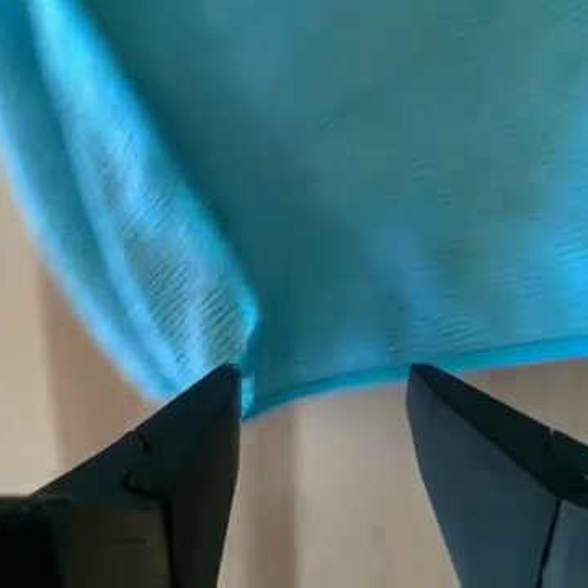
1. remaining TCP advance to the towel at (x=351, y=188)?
0.04 m
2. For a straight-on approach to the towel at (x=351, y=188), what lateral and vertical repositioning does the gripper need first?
right 0.01 m, then up 0.04 m
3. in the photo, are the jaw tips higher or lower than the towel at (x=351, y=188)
lower
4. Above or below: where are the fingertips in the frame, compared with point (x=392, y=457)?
above
